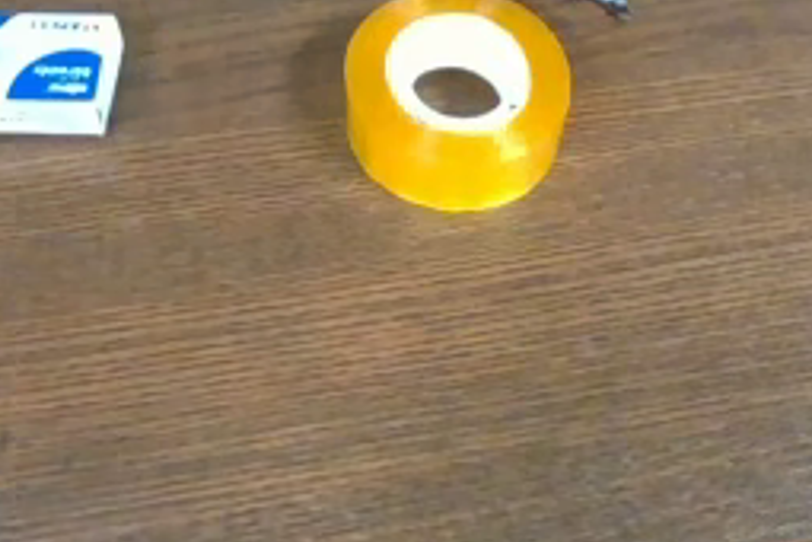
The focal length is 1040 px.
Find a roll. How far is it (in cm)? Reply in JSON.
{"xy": [447, 161], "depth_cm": 23.5}
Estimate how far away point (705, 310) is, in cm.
23.3
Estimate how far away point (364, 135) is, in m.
0.242
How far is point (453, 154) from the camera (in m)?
0.235
